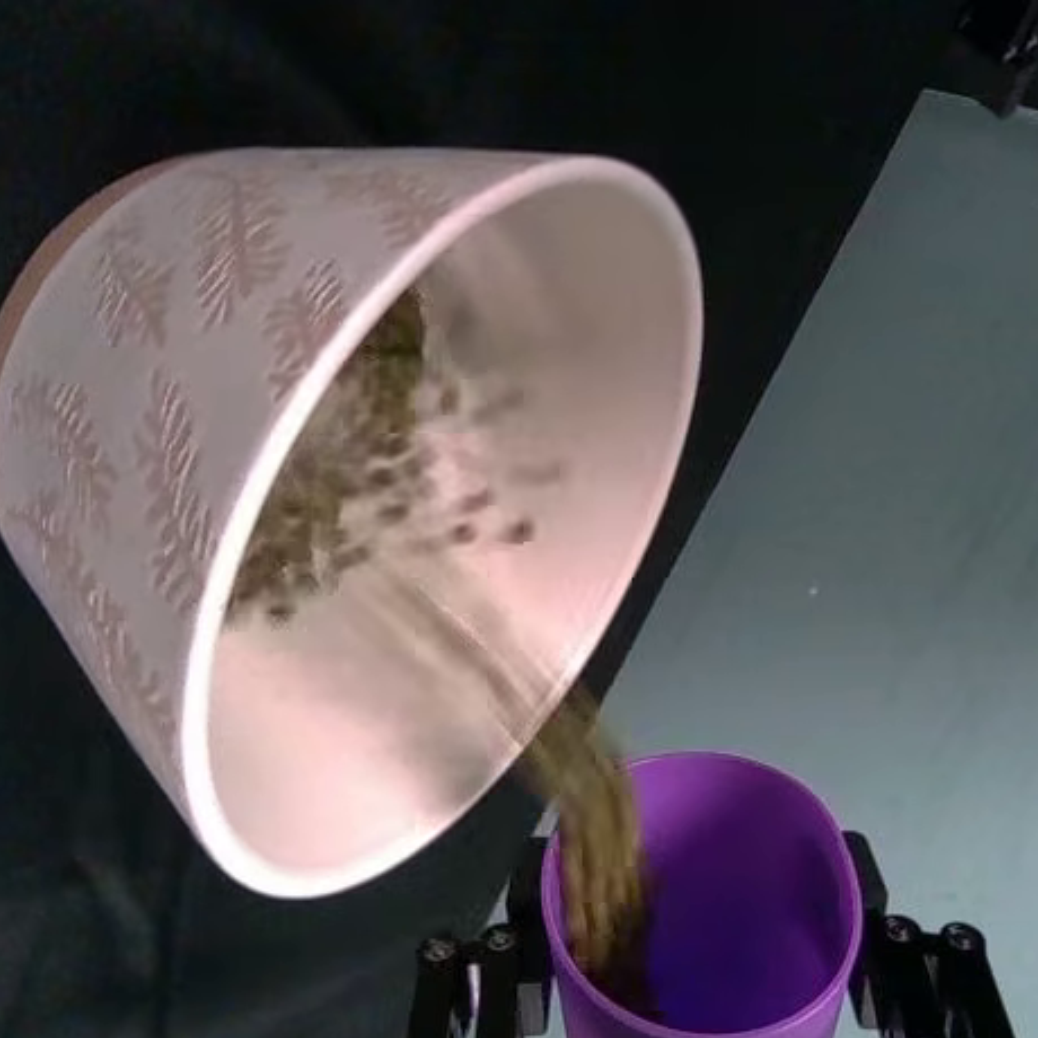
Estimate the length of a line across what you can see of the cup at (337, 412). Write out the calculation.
Physical size ~ 12.1 cm
Edges: (337, 150), (337, 890)
Size in pixels = 890 - 150 = 740 px
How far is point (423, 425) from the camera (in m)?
0.215
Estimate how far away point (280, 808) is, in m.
0.155
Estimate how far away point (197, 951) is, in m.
0.289
